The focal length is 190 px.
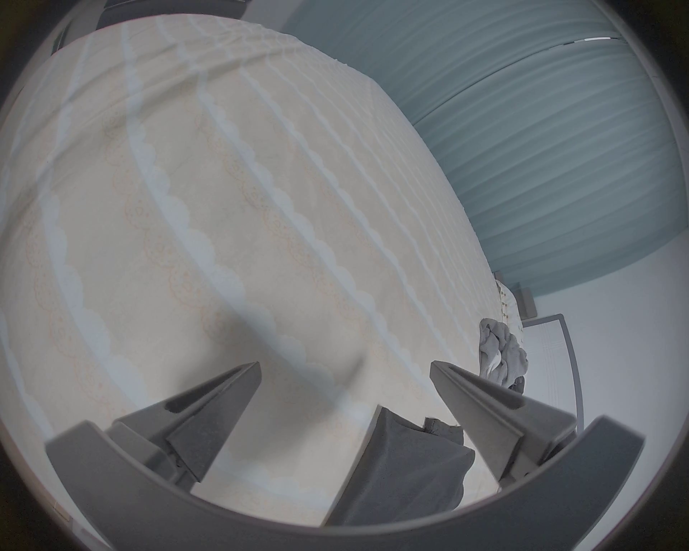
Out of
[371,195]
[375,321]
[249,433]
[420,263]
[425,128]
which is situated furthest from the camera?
[425,128]

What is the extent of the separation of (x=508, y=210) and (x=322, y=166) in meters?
1.49

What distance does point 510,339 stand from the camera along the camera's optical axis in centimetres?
41.4

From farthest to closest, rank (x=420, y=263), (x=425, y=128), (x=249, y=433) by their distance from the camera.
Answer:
(x=425, y=128), (x=420, y=263), (x=249, y=433)

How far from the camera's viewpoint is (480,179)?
3.334 ft

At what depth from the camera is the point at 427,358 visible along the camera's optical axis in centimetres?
21.9

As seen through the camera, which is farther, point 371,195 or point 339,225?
point 371,195

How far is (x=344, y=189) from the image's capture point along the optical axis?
0.671 feet

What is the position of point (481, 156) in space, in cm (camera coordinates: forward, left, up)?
(92.9, -91.6, 78.9)

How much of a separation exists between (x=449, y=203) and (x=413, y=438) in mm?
743

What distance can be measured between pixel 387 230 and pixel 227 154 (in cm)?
19.6

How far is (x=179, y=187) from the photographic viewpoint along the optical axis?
0.09 m

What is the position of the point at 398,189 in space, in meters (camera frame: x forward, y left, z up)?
(0.312, -0.100, 0.155)

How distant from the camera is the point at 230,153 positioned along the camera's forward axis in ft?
0.40

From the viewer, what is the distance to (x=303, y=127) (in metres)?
0.19

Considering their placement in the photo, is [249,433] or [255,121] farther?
[255,121]

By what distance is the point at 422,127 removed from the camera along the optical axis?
3.334 ft

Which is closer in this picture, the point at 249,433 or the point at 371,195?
the point at 249,433

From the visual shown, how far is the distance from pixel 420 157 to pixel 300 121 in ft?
1.88

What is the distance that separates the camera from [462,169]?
3.434 feet

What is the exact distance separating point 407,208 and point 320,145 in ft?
0.60

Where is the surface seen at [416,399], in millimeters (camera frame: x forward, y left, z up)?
(185, -86, -144)

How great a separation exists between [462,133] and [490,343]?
1286mm
